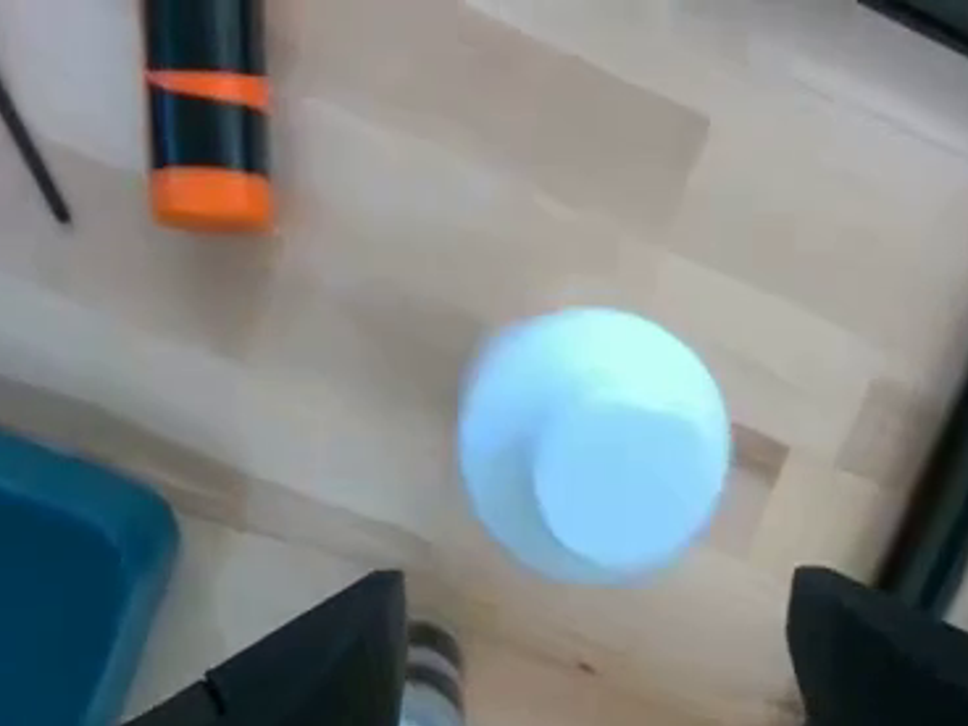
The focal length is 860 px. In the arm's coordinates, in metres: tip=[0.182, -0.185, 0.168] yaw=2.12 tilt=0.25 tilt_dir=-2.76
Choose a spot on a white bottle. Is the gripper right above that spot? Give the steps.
White bottle: at (590, 398)
Where the gripper would land: (605, 577)
Offset right in the picture ~ -0.002 m
Offset up in the picture ~ 0.026 m
Picture right, in the arm's axes = (cos(yaw), sin(yaw)) = (cos(2.12), sin(2.12)) = (-0.522, 0.853)
Picture up, in the arm's axes = (-sin(yaw), cos(yaw)) = (-0.853, -0.522)
Move = offset right * picture right + offset up * picture up = -0.002 * (-0.522, 0.853) + 0.026 * (-0.853, -0.522) = (-0.021, -0.015) m
Goal = tip + move = (0.182, -0.185) + (-0.021, -0.015) = (0.161, -0.200) m
Distance to move = sqrt((-0.021)**2 + (-0.015)**2) = 0.026 m
Lined up (within 0.02 m)? 0.026 >= 0.02, so no
